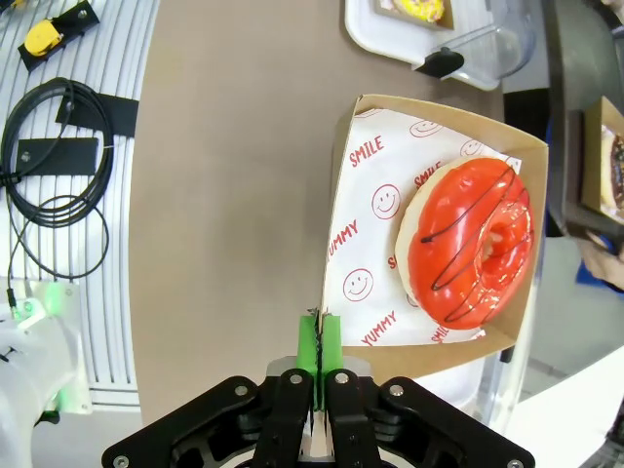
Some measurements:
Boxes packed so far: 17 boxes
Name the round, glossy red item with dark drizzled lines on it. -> A donut
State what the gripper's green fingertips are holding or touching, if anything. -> The edge of the cardboard box
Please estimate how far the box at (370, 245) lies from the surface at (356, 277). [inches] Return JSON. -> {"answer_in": 0.7}
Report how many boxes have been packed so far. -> So far, 17 boxes have been packed.
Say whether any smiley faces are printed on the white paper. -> Yes, there are.
